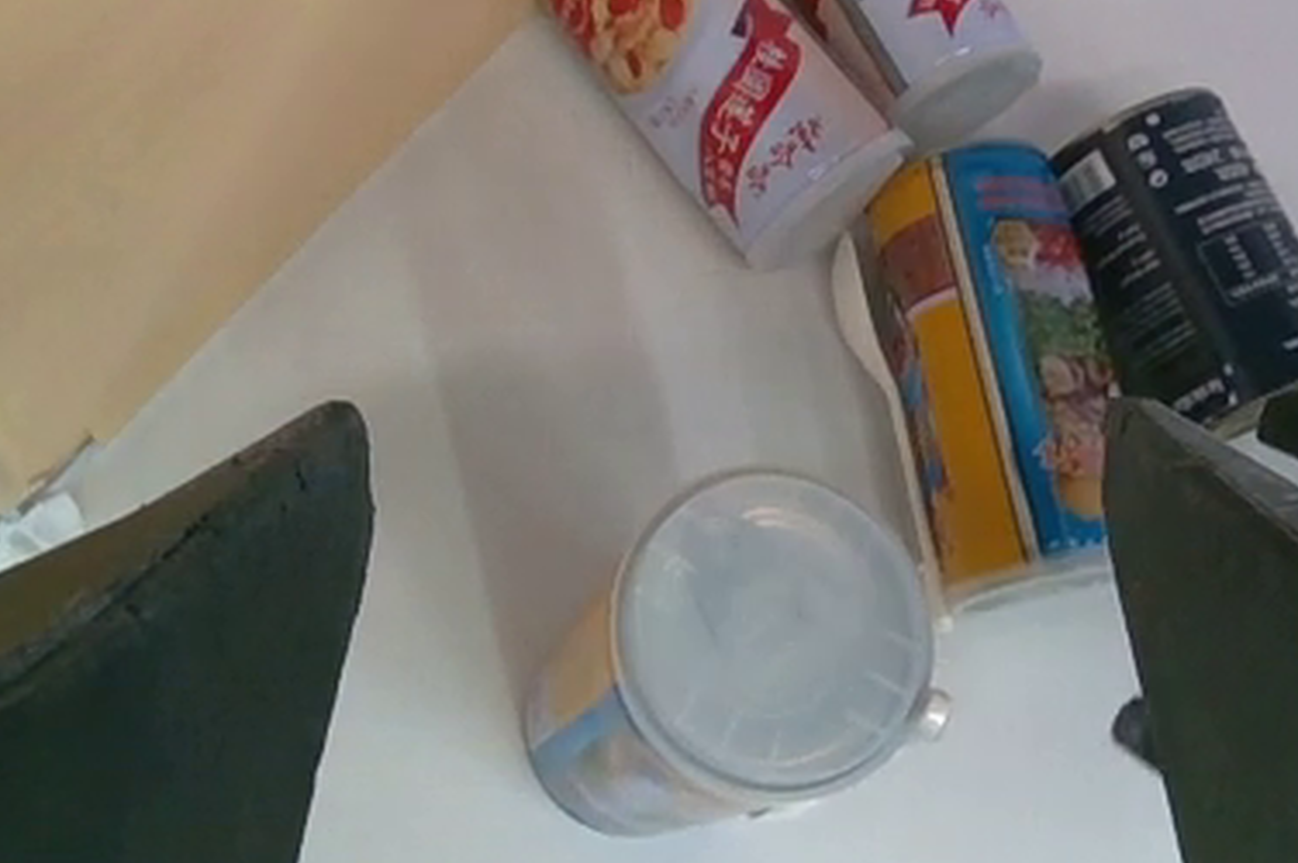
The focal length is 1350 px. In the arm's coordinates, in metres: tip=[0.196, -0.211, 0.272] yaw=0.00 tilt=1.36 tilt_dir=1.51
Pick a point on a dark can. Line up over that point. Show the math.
Dark can: at (1220, 315)
Spot straight below the gripper: (469, 756)
Gap right in the picture: about 0.216 m
Gap up in the picture: about 0.132 m
Picture right, in the arm's axes = (cos(yaw), sin(yaw)) = (cos(0.00), sin(0.00)) = (1.000, 0.000)
Picture up, in the arm's axes = (-sin(yaw), cos(yaw)) = (0.000, 1.000)
Move = gap right * picture right + gap up * picture up = 0.216 * (1.000, 0.000) + 0.132 * (0.000, 1.000) = (0.216, 0.132) m
New position = tip + move = (0.196, -0.211) + (0.216, 0.132) = (0.412, -0.079) m
Distance to move = sqrt(0.216^2 + 0.132^2) = 0.253 m
Lined up to begin with (within 0.02 m)? 0.253 >= 0.02, so no
